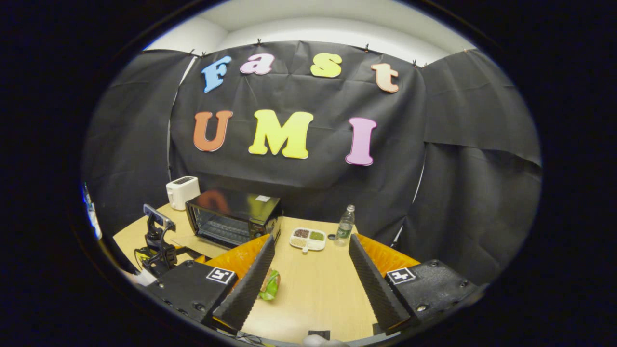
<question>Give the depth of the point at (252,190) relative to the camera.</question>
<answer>Roughly 83.9 centimeters from the viewpoint.</answer>
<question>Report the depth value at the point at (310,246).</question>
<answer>Depth: 56.0 centimeters.</answer>
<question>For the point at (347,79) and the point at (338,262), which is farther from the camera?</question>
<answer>That's the point at (347,79).</answer>
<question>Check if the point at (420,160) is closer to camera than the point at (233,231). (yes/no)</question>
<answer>no</answer>
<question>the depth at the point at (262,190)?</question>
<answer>I'd say 83.7 centimeters.</answer>
